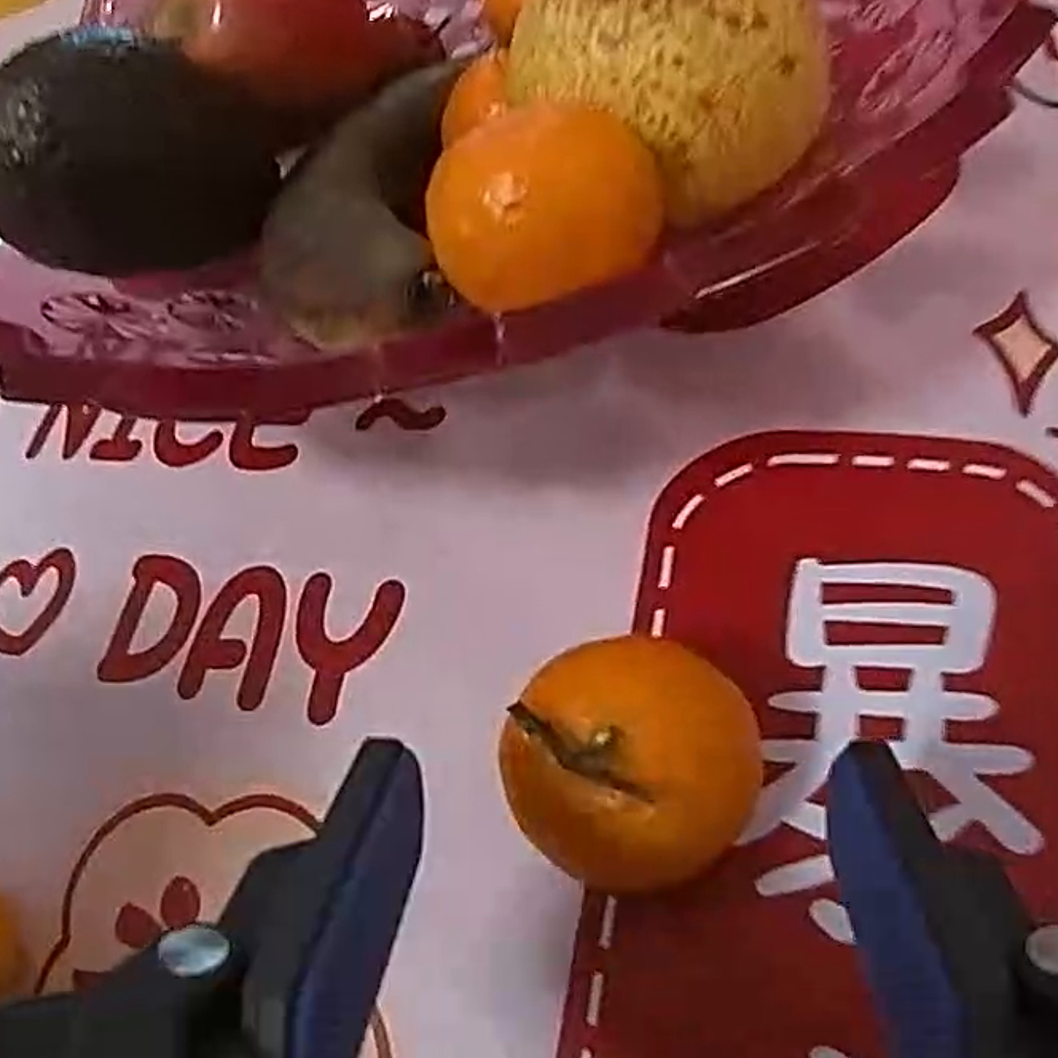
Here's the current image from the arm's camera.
**Question:** Compared with the red apple at 271,10, is the fruit bowl at 781,241 further right or left in the photo?
**Answer:** right

**Question:** To reach the red apple at 271,10, which is stationary, would the fruit bowl at 781,241 move closer to the camera or farther from the camera?
**Answer:** farther

**Question:** In image coordinates, is the yellow fruit at 677,58 located right or left of the dark curved fruit at 351,225?
**Answer:** right

**Question:** The tangerine at 630,762 stays put; if you carried the avocado at 112,172 there, would you move it right or left across the image?
**Answer:** right

